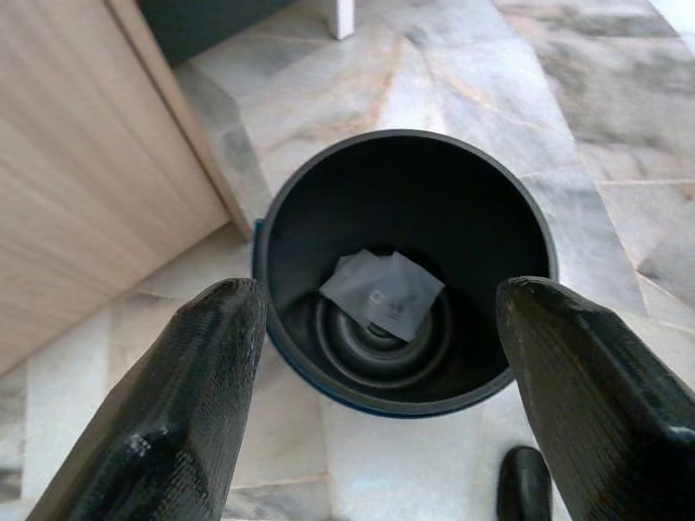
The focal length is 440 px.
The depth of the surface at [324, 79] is 84.3cm.
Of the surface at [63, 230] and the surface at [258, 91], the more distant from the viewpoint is the surface at [258, 91].
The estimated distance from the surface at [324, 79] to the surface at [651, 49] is 66.8cm.
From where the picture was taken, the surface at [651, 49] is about 88.2cm away.
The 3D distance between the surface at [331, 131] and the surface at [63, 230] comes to 48.9cm.
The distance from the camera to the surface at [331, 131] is 80.5cm.
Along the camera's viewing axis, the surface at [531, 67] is 86.0cm out.
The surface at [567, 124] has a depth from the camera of 81.7cm.
